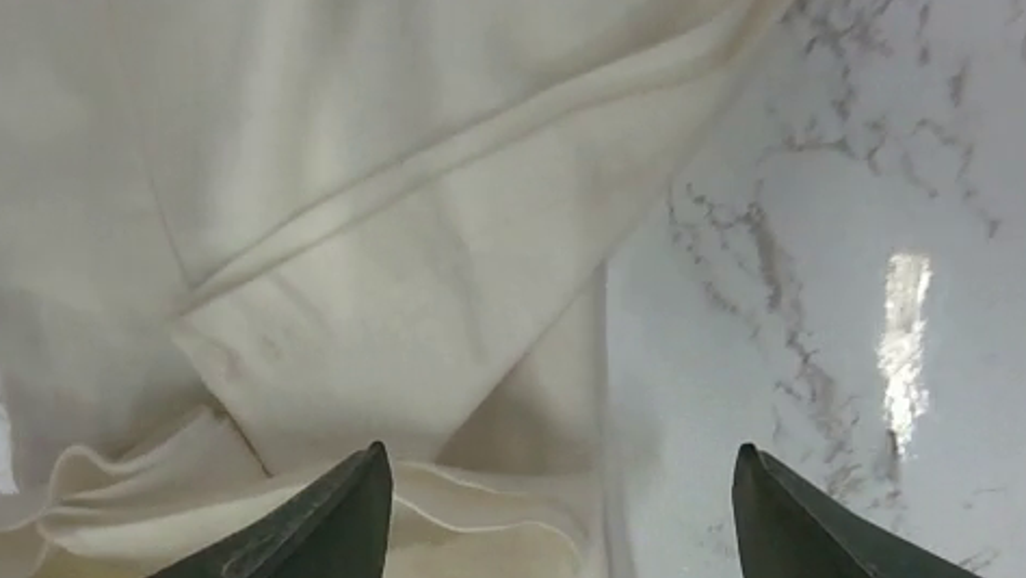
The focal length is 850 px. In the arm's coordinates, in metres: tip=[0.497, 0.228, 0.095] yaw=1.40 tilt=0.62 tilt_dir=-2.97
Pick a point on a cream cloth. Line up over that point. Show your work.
Cream cloth: at (310, 117)
Spot straight below the gripper: (635, 344)
Error right in the picture ≈ -0.074 m
Error up in the picture ≈ 0.059 m
Picture right, in the arm's axes = (cos(yaw), sin(yaw)) = (cos(1.40), sin(1.40)) = (0.170, 0.985)
Picture up, in the arm's axes = (-sin(yaw), cos(yaw)) = (-0.985, 0.170)
Move = error right × picture right + error up × picture up = -0.074 × (0.170, 0.985) + 0.059 × (-0.985, 0.170) = (-0.071, -0.063) m
Goal = tip + move = (0.497, 0.228) + (-0.071, -0.063) = (0.426, 0.165) m
Distance to move = √((-0.071)² + (-0.063)²) = 0.095 m
Lined up before moving (within 0.02 m)? 0.095 ≥ 0.02, so no
